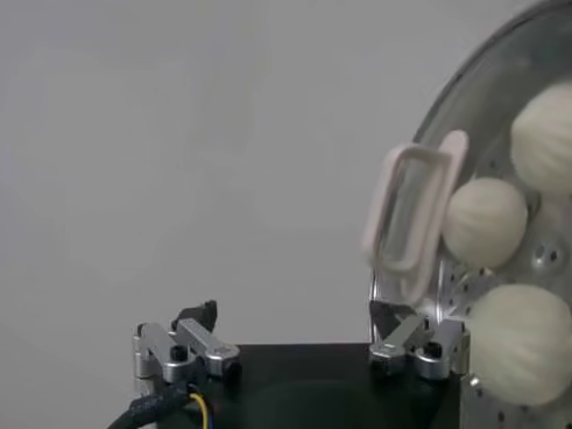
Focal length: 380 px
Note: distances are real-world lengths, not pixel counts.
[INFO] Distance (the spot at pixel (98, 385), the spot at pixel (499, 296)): 55.6 centimetres.
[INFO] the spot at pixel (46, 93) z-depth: 54.7 centimetres.
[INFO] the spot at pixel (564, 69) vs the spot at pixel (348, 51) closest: The spot at pixel (564, 69).
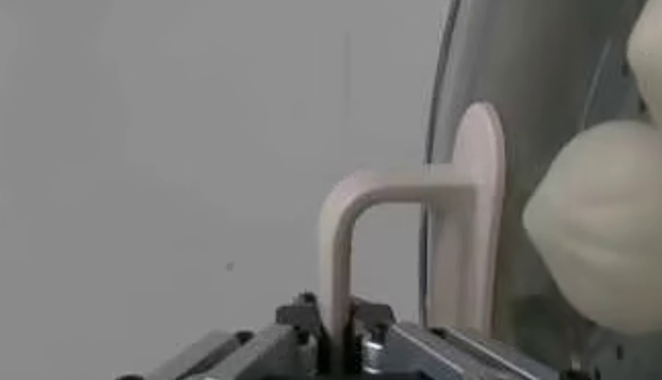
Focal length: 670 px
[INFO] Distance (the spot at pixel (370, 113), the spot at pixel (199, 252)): 16.7 centimetres.
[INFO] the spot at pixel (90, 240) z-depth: 49.9 centimetres.
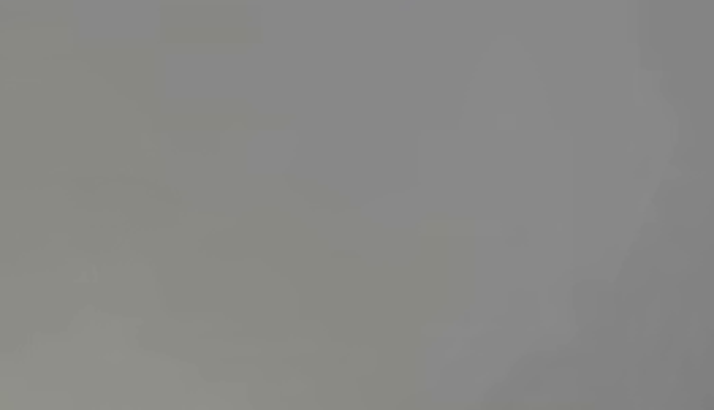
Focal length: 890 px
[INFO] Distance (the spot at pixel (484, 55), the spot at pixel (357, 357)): 18.4 centimetres.
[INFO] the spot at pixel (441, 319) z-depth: 51.1 centimetres.
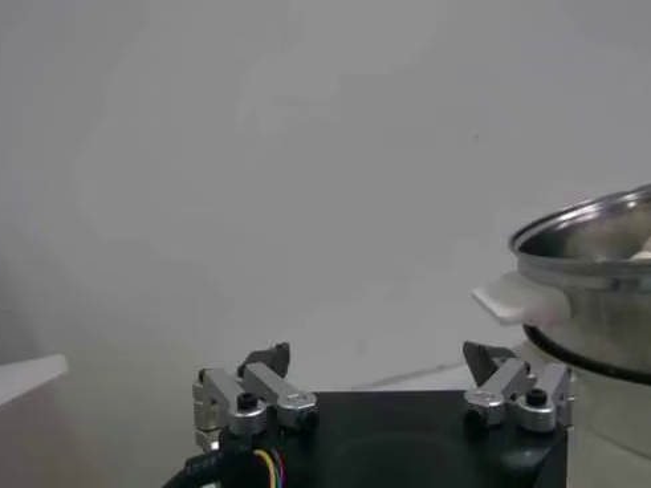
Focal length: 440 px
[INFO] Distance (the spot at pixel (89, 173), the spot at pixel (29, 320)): 26.6 centimetres.
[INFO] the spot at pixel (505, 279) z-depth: 33.2 centimetres.
